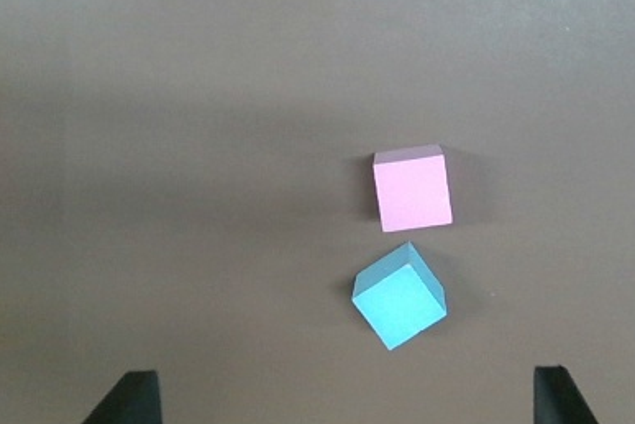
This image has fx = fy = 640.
Question: How much lateral travel brings the tool tip in line with the light blue block at x=399, y=296? No need to be exact. Spell it out.
Answer: Right: two centimetres

Question: How much lateral travel brings the tool tip in line with the pink block at x=411, y=173? No need to be exact. Spell it out.
Answer: Right: three centimetres

Question: How far does the TCP still need to travel forward to reach the level of the light blue block at x=399, y=296? No need to be exact. Spell it out.
Answer: Thirty-eight centimetres

Question: What's the distance to the pink block at x=411, y=173 from the camera position? No need to be exact. Spell it out.
Answer: Fifty-three centimetres

